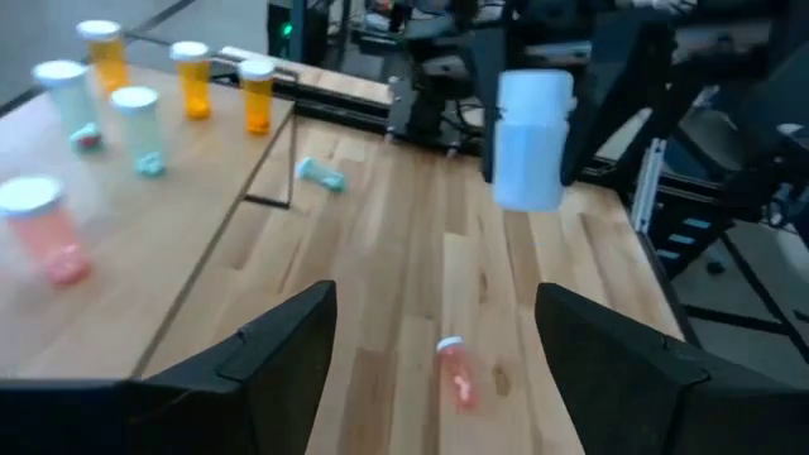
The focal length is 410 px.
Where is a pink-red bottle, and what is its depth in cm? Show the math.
Pixel: (453, 358)
Edges: (448, 338), (468, 410)
Span in pixels = √((468 − 448)² + (410 − 338)²) = 75 px
Physical span ≈ 7.0 cm
Distance from the camera = focal length × physical span ÷ span in pixels = 410 × 7.0 ÷ 75 = 38.3 cm
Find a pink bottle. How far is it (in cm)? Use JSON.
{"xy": [32, 195], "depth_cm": 20.0}
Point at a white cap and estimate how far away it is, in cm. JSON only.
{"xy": [96, 30], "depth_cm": 32.6}
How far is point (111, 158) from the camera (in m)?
0.31
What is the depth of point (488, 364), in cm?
42.5
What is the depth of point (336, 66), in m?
2.37
